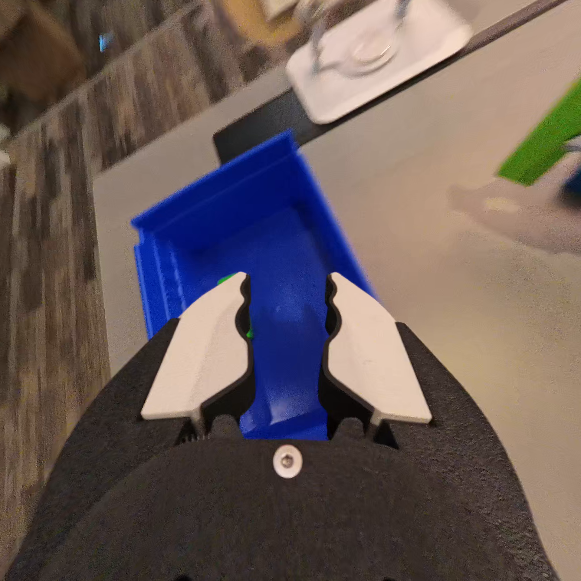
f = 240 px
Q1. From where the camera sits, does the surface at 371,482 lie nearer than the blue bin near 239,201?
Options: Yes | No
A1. Yes

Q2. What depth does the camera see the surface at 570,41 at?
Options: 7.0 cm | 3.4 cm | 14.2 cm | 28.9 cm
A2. 28.9 cm

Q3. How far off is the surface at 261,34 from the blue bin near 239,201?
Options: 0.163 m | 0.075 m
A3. 0.163 m

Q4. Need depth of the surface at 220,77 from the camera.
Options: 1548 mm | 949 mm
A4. 1548 mm

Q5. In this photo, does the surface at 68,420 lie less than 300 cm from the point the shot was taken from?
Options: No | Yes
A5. Yes

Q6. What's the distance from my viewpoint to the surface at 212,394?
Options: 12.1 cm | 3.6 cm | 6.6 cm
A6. 6.6 cm

